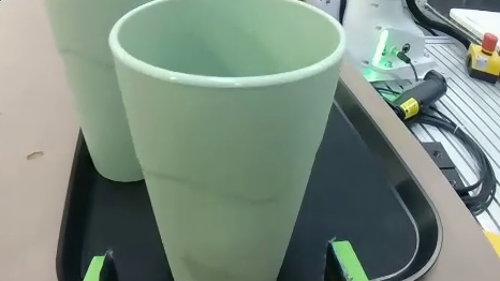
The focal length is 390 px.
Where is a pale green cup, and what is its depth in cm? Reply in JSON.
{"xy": [229, 88], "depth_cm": 10.5}
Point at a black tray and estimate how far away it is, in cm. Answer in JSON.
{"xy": [365, 201], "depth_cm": 28.0}
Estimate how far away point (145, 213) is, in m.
0.270
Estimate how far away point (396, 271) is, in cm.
22.7
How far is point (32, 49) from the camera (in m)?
0.497
